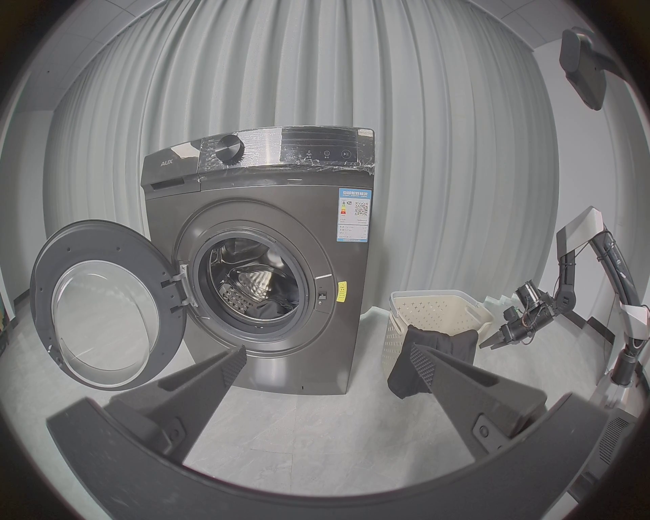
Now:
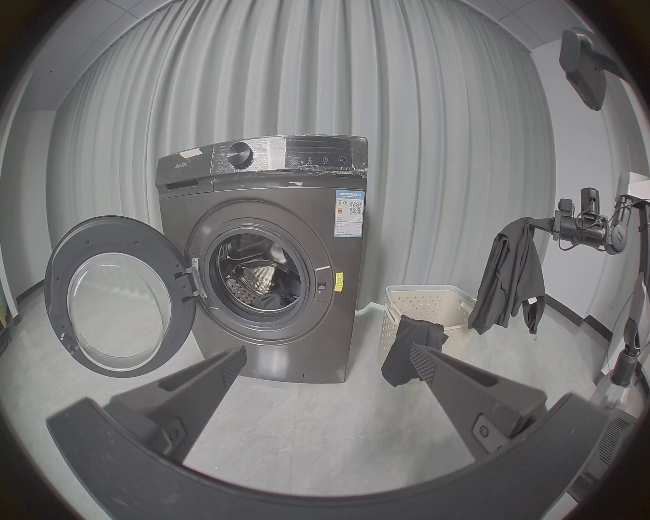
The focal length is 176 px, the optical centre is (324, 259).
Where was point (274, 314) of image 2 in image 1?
[271, 324]
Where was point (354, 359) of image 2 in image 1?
[356, 367]
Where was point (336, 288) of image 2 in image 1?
[339, 299]
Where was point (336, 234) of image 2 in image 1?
[339, 238]
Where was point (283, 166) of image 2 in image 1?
[279, 160]
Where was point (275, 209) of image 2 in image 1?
[270, 210]
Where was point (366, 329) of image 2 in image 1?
[369, 335]
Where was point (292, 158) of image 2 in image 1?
[288, 152]
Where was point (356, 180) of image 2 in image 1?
[362, 177]
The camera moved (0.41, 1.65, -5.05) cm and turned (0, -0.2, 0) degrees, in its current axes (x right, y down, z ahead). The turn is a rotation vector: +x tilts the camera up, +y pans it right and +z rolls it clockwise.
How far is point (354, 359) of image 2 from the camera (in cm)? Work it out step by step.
Match in image 1: (356, 367)
Lens distortion: too large to triangulate
Estimated depth ≈ 76.5 cm
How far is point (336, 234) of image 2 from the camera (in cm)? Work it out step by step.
Match in image 1: (339, 238)
Lens distortion: small
Corrected for the turn = (339, 238) rotated by (0, 0.2, 0) degrees = (340, 238)
Disparity in x = 340 - 336 = 4 px, too small to triangulate
Estimated depth ≈ 42.5 cm
